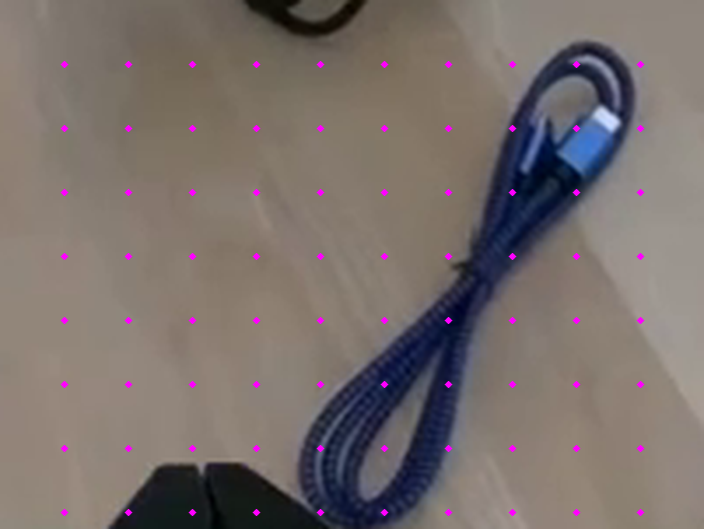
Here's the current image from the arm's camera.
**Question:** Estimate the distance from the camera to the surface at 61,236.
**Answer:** 30.6 cm

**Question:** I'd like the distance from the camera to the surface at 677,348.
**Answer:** 29.8 cm

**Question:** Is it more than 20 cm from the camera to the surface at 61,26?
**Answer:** yep

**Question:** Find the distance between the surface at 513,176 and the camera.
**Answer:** 31.1 cm

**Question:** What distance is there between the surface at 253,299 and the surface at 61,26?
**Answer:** 11.6 cm

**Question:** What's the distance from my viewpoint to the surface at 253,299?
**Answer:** 29.9 cm

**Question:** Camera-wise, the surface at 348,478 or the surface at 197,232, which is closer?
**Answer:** the surface at 348,478

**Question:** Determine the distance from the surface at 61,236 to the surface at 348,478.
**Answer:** 10.4 cm

